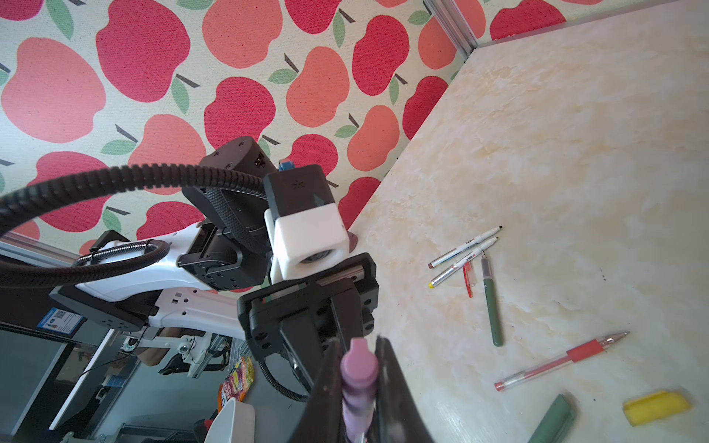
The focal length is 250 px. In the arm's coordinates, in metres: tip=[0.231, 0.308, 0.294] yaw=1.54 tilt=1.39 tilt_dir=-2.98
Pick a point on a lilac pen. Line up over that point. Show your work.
Lilac pen: pixel (358, 365)
Where the gripper would land: (582, 439)
Error right in the image ≈ 0.014 m (measured in the arm's xy plane; from this camera angle, the point appears left of the landing spot)
Error up in the image ≈ -0.011 m (measured in the arm's xy plane; from this camera angle, the point appears above the landing spot)
Image right, in the arm's axes = (cos(yaw), sin(yaw)) = (cos(1.54), sin(1.54)) = (0.031, 1.000)
Image up, in the arm's axes = (-sin(yaw), cos(yaw)) = (-1.000, 0.031)
Move = error right × image right + error up × image up = 0.014 × (0.031, 1.000) + (-0.011) × (-1.000, 0.031) = (0.011, 0.014) m
Goal = tip + move = (0.231, 0.308) + (0.011, 0.014) = (0.242, 0.322) m
Length of the move = √(0.011² + 0.014²) = 0.018 m
Already lined up (within 0.02 m)? 0.018 < 0.02, so yes
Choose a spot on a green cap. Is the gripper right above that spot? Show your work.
Green cap: pixel (552, 429)
Where the gripper would land: (582, 439)
Error right in the image ≈ -0.018 m
Error up in the image ≈ 0.008 m
Image right, in the arm's axes = (cos(yaw), sin(yaw)) = (cos(1.54), sin(1.54)) = (0.031, 1.000)
Image up, in the arm's axes = (-sin(yaw), cos(yaw)) = (-1.000, 0.031)
Move = error right × image right + error up × image up = -0.018 × (0.031, 1.000) + 0.008 × (-1.000, 0.031) = (-0.009, -0.018) m
Goal = tip + move = (0.231, 0.308) + (-0.009, -0.018) = (0.222, 0.290) m
Length of the move = √((-0.009)² + (-0.018)²) = 0.02012 m
Lined up (within 0.02 m)? 0.02012 ≥ 0.02, so no
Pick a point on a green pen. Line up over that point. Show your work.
Green pen: pixel (496, 328)
Where the gripper would land: (582, 439)
Error right in the image ≈ -0.032 m
Error up in the image ≈ 0.104 m
Image right, in the arm's axes = (cos(yaw), sin(yaw)) = (cos(1.54), sin(1.54)) = (0.031, 1.000)
Image up, in the arm's axes = (-sin(yaw), cos(yaw)) = (-1.000, 0.031)
Move = error right × image right + error up × image up = -0.032 × (0.031, 1.000) + 0.104 × (-1.000, 0.031) = (-0.105, -0.029) m
Goal = tip + move = (0.231, 0.308) + (-0.105, -0.029) = (0.126, 0.279) m
Length of the move = √((-0.105)² + (-0.029)²) = 0.109 m
Already lined up (within 0.02 m)? 0.109 ≥ 0.02, so no
